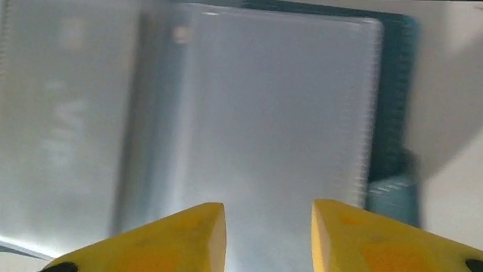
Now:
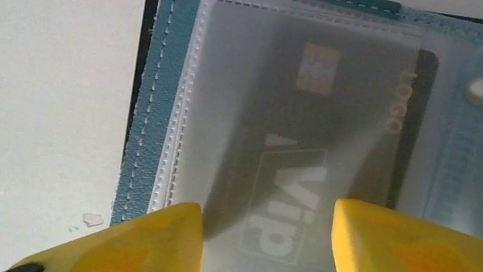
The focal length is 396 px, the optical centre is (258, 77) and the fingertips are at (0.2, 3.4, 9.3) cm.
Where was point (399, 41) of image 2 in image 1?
[126, 7]
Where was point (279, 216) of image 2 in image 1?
[61, 139]
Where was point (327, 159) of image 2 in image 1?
[85, 95]
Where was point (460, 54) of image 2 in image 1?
[164, 11]
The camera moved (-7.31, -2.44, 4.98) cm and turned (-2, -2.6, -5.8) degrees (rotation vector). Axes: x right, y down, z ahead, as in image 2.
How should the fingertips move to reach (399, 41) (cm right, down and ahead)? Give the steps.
Same point in image 1: (126, 7)
Lens distortion: small
With the camera's turn undone = (126, 7) rotated by (2, 2.6, 5.8) degrees = (153, -18)
Disparity in x = 153 - 399 = -246 px
Pixels from centre = 153 - 258 = -105 px
Depth = (focal length × move right - pixels from centre × move ahead) / disparity = (396 × (-7.31) - (-105) × 4.98) / (-246) = (-2894.76 - (-522.9)) / (-246) = -2371.86 / (-246) = 9.6 cm
Right of the camera = (x - centre x) × depth / focal length = (399 - 258) × 9.6 / 396 = 3.4 cm
Down from the camera = (y - centre y) × depth / focal length = (41 - 77) × 9.6 / 396 = -0.9 cm
Offset = (right, down, depth) - fingertips = (3.4, -0.9, 9.6) - (0.2, 3.4, 9.3) = (3.2, -4.3, 0.3) cm
Between the fingers? no
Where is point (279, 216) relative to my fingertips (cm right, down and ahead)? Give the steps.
Same point in image 1: (61, 139)
Lens distortion: small
With the camera's turn undone = (61, 139) rotated by (2, 2.6, 5.8) degrees = (79, 105)
Disparity in x = 79 - 279 = -200 px
Pixels from centre = 79 - 258 = -179 px
Depth = (focal length × move right - pixels from centre × move ahead) / disparity = (396 × (-7.31) - (-179) × 4.98) / (-200) = (-2894.76 - (-891.42)) / (-200) = -2003.34 / (-200) = 10.0 cm
Right of the camera = (x - centre x) × depth / focal length = (279 - 258) × 10.0 / 396 = 0.5 cm
Down from the camera = (y - centre y) × depth / focal length = (216 - 77) × 10.0 / 396 = 3.5 cm
Offset = (right, down, depth) - fingertips = (0.5, 3.5, 10.0) - (0.2, 3.4, 9.3) = (0.3, 0.1, 0.7) cm
Between the fingers? maybe
